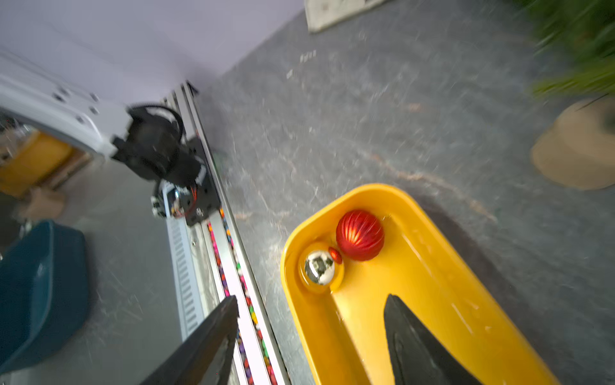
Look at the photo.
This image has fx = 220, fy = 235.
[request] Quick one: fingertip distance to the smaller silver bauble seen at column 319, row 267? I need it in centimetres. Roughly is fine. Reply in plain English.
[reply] The separation between the fingertips and the smaller silver bauble seen at column 319, row 267 measures 16 cm.
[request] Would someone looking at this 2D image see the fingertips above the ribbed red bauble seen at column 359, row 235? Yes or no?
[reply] No.
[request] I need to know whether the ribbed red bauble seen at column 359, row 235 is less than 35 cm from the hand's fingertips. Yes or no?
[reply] Yes.
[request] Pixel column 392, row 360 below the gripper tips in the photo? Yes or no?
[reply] Yes.
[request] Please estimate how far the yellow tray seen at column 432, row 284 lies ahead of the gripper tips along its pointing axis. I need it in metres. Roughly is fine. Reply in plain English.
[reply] The axial distance from the jaws to the yellow tray seen at column 432, row 284 is 0.11 m.
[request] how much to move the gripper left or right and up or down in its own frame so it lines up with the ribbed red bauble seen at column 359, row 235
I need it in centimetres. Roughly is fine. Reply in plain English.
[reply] To center the ribbed red bauble seen at column 359, row 235 on the tool axis, the gripper moves 6 cm right and 7 cm down.
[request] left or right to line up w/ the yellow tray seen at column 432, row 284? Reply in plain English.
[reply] With the gripper as reference, the yellow tray seen at column 432, row 284 sits to the right.
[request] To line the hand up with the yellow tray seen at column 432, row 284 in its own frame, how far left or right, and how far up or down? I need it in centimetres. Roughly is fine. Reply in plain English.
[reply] Aligning the claw with the yellow tray seen at column 432, row 284 in the end effector's frame takes 14 cm right and 11 cm down.
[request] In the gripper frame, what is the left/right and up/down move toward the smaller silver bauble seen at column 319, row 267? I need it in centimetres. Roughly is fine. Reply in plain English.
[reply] The sideways and vertical offset from the gripper's axis to the smaller silver bauble seen at column 319, row 267 is 1 cm right and 10 cm down.
